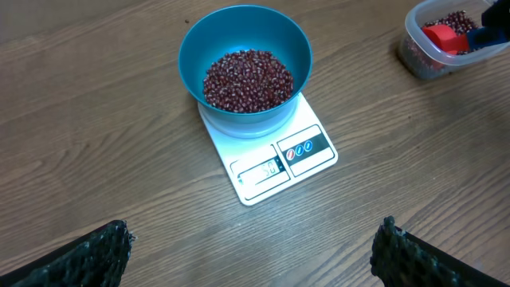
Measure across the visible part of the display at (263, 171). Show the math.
Real size ≈ 5.3 cm
Opposite edges: (242, 181), (277, 165)
Apparent size = √((277 − 242)² + (181 − 165)²) = 38 px
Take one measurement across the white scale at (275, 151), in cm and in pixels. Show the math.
Real size ≈ 15.2 cm
Opposite edges: (219, 157), (313, 113)
Apparent size = √((313 − 219)² + (157 − 113)²) = 104 px
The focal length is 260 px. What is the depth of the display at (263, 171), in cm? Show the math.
Depth = focal length × real size ÷ apparent size = 260 × 5.3 ÷ 38 = 36.3 cm
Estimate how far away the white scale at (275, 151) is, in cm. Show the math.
Depth = focal length × real size ÷ apparent size = 260 × 15.2 ÷ 104 = 38.0 cm
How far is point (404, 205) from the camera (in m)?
0.358
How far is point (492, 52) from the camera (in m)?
0.373
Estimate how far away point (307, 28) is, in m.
0.474
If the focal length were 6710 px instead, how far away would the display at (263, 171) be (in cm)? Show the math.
Depth = focal length × real size ÷ apparent size = 6710 × 5.3 ÷ 38 = 935.9 cm
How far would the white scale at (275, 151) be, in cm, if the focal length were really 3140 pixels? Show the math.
Depth = focal length × real size ÷ apparent size = 3140 × 15.2 ÷ 104 = 458.9 cm
